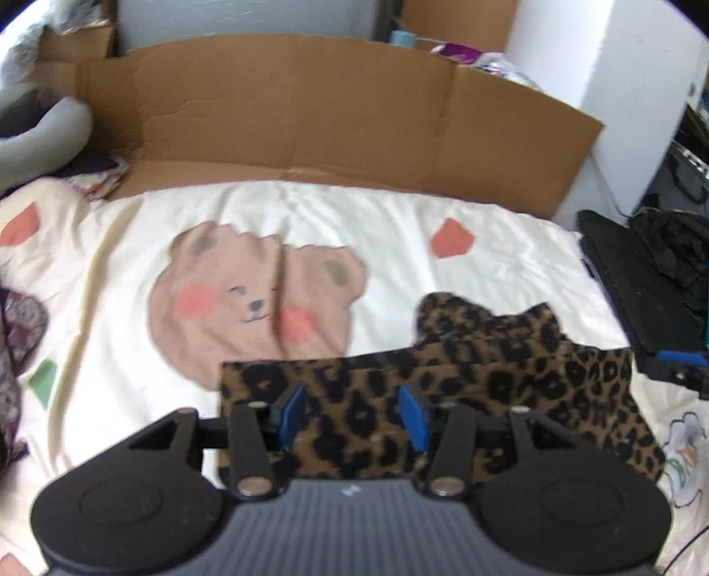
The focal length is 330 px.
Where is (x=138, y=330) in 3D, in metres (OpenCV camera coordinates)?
(-0.175, 0.014, 0.230)

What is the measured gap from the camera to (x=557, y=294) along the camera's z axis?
342 mm

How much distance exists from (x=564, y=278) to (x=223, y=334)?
0.40 meters

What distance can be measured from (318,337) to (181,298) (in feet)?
0.41

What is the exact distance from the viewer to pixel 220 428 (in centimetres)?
9.0

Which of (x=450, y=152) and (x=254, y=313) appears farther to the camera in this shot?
(x=450, y=152)

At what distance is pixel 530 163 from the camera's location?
1.273 ft

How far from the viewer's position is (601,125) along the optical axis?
288 millimetres

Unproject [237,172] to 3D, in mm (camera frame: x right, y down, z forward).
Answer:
(-170, -216, 447)

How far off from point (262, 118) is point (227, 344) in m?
0.37

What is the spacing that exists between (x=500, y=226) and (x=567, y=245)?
125 mm

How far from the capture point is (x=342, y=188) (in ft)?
1.31

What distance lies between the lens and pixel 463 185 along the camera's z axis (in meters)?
0.45

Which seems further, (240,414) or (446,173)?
(446,173)

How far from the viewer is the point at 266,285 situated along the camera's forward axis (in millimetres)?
275

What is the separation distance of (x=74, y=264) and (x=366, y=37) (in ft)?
1.66

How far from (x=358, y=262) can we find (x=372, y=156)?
0.23 metres

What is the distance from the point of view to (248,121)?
42.3cm

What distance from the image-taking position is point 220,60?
13.55 inches

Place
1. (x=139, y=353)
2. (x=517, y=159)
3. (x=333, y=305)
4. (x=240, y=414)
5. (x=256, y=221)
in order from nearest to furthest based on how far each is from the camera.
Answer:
(x=240, y=414) → (x=139, y=353) → (x=333, y=305) → (x=256, y=221) → (x=517, y=159)

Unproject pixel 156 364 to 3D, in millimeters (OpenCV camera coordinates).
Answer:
(-147, 39, 216)

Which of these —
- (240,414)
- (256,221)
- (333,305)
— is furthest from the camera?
(256,221)

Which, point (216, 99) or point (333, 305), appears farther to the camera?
point (216, 99)
